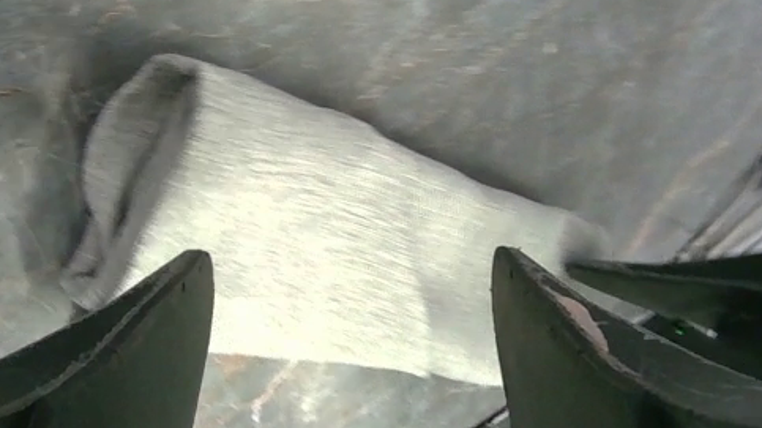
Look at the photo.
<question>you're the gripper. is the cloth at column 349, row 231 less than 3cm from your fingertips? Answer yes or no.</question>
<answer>No.</answer>
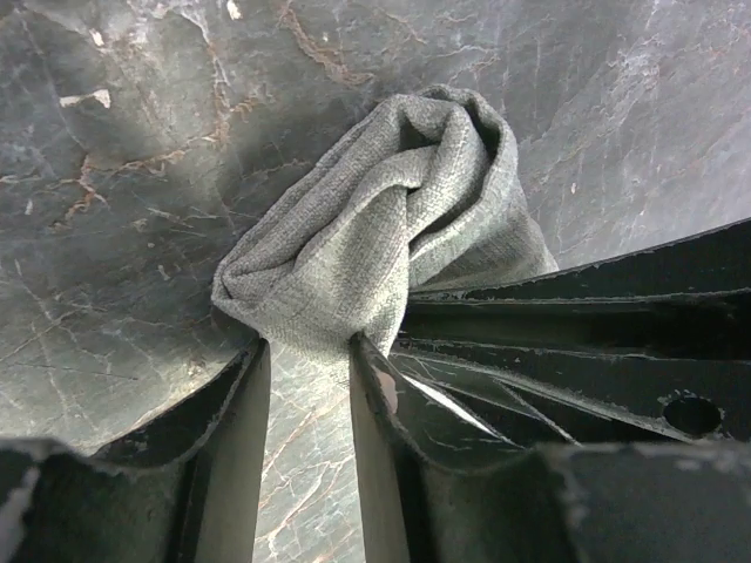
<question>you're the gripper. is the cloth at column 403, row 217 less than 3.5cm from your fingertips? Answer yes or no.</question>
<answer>No.</answer>
